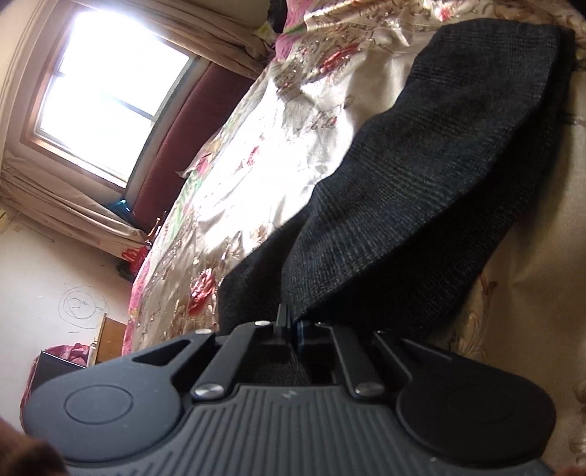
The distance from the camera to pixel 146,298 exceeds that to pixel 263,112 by 0.253 m.
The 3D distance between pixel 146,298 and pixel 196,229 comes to 0.421 m.
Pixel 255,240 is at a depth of 0.356 m.
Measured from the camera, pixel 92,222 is 2.054 m away.
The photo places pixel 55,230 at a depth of 2.085 m.
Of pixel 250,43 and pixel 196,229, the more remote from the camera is pixel 250,43.
